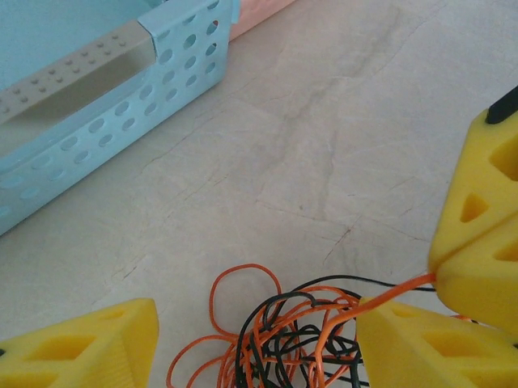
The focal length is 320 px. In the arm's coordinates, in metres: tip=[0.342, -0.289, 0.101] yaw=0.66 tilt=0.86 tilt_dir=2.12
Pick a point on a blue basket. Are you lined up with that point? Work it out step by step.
Blue basket: pixel (163, 90)
Where the gripper would land if it went straight down: (236, 320)
Offset right in the image: about -0.044 m
Offset up in the image: about 0.114 m
Image right, in the arm's axes = (cos(yaw), sin(yaw)) = (cos(0.66), sin(0.66)) = (0.790, 0.613)
Image up, in the arm's axes = (-sin(yaw), cos(yaw)) = (-0.613, 0.790)
Move = offset right * image right + offset up * image up = -0.044 * (0.790, 0.613) + 0.114 * (-0.613, 0.790) = (-0.105, 0.063) m
New position = tip + move = (0.342, -0.289) + (-0.105, 0.063) = (0.237, -0.226) m
Distance to move = sqrt((-0.105)^2 + 0.063^2) = 0.122 m
Lined up (within 0.02 m)? 0.122 >= 0.02, so no
